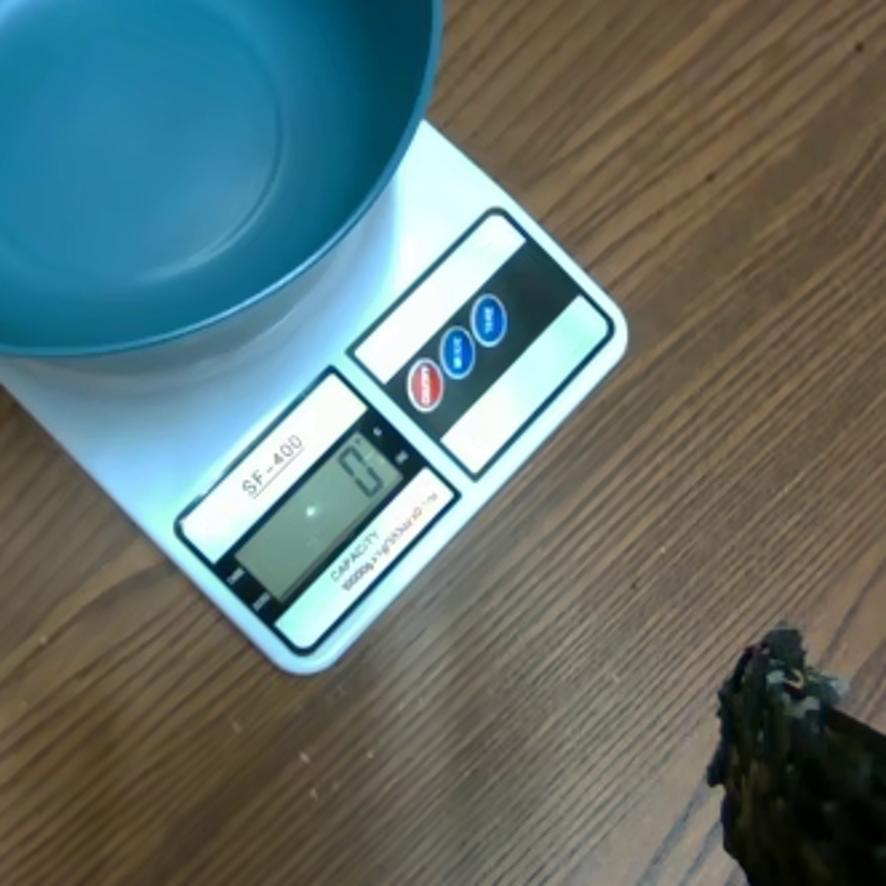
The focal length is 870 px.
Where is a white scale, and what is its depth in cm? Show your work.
Location: (305, 455)
Edge pixels: (141, 524), (492, 185)
Span in the image = √((492 − 141)² + (524 − 185)²) = 488 px
True span ≈ 14.9 cm
Depth = focal length × true span / span in the image = 870 × 14.9 / 488 = 26.6 cm
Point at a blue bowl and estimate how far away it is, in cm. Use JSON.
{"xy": [62, 124], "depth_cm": 25.6}
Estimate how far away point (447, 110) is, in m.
0.300
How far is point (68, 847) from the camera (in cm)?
25.6
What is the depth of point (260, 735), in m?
0.262
